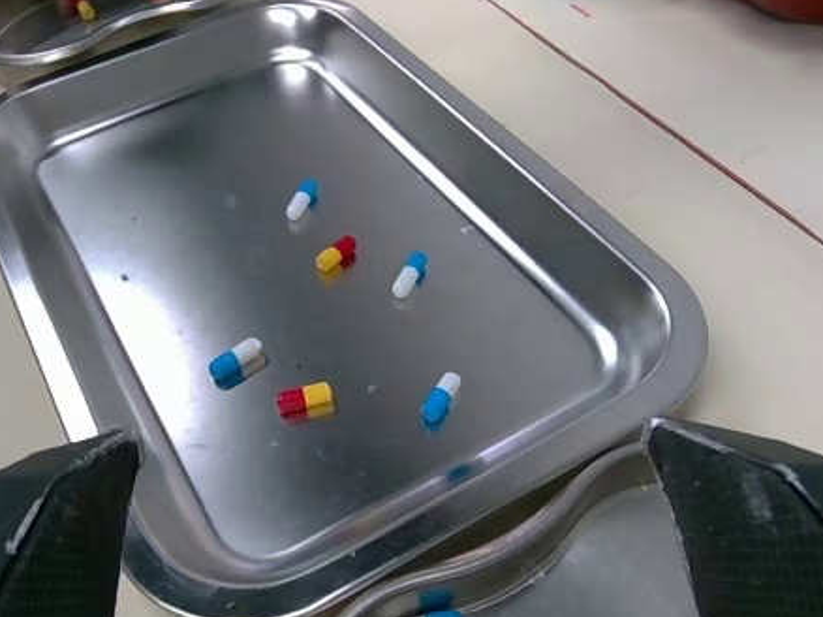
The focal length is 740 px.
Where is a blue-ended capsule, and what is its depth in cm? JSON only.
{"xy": [232, 362], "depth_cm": 27.1}
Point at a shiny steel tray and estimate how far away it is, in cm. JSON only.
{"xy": [134, 175], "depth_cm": 34.7}
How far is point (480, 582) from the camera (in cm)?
20.7
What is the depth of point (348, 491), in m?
0.241
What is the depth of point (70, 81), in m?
0.364
